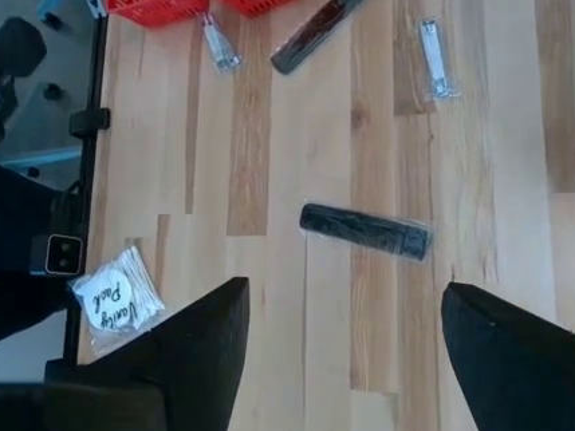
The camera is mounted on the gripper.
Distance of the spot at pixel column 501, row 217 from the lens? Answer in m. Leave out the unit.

0.378

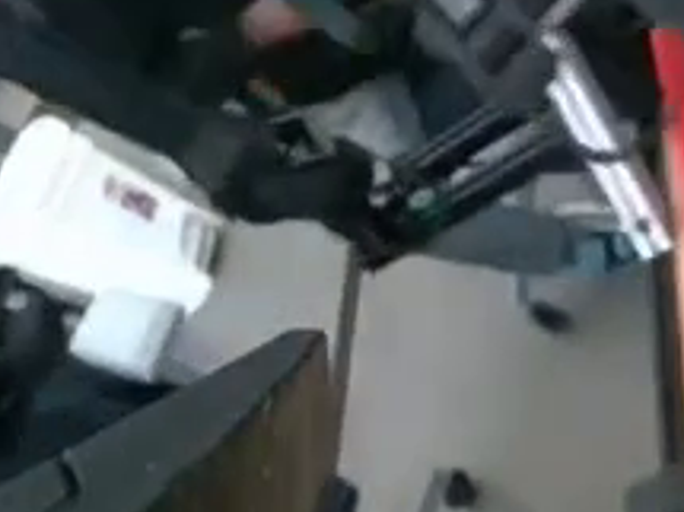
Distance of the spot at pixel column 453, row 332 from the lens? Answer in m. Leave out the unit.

2.112

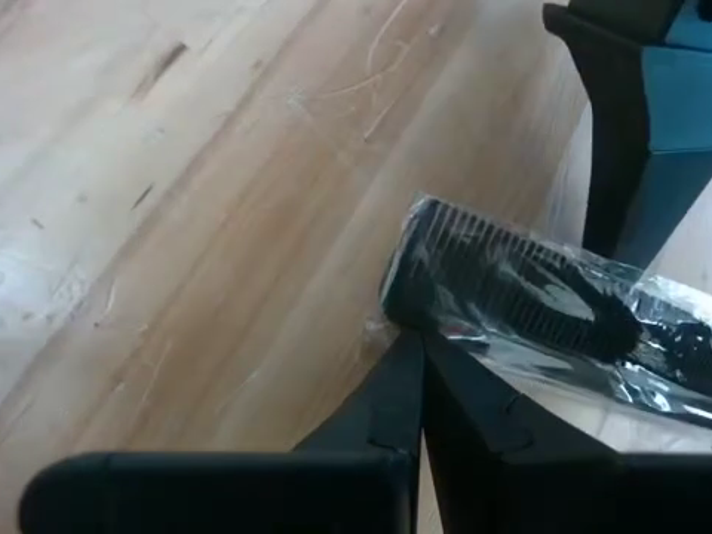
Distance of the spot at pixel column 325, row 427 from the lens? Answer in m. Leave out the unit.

0.063

